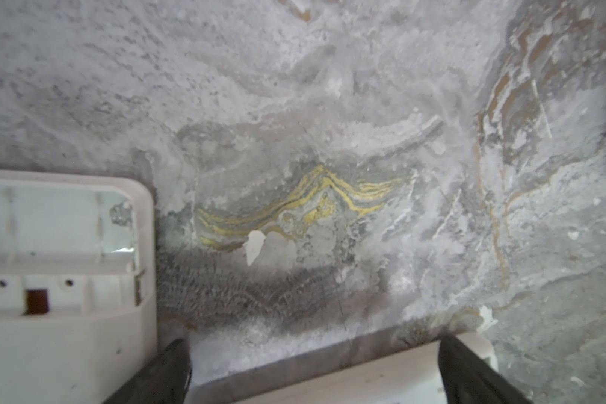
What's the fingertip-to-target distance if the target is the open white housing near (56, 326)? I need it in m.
0.079 m
